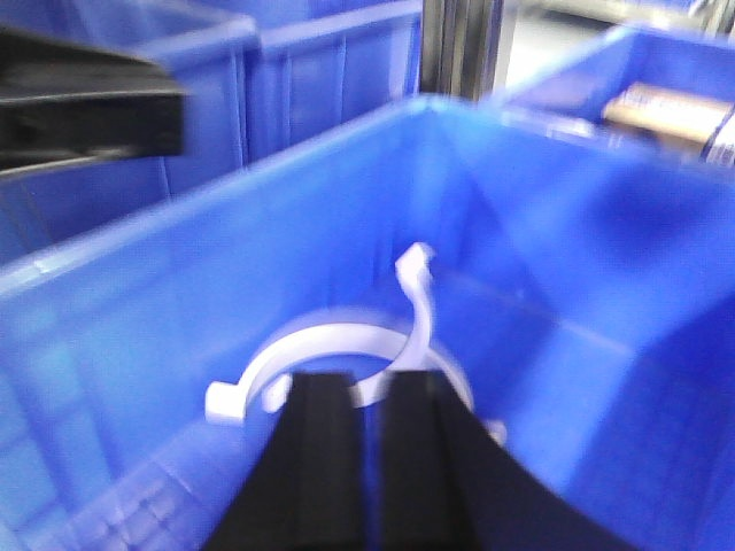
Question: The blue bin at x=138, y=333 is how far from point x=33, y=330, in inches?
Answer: Approx. 2.4 in.

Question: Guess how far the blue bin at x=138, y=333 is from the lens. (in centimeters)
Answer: Approx. 31.4 cm.

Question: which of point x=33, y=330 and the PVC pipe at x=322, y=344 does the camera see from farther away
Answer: The PVC pipe at x=322, y=344.

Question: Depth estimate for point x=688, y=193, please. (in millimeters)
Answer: Approx. 406 mm.

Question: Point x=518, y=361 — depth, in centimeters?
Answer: Approx. 46.8 cm.

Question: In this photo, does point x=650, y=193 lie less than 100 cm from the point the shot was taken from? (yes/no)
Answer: Yes.

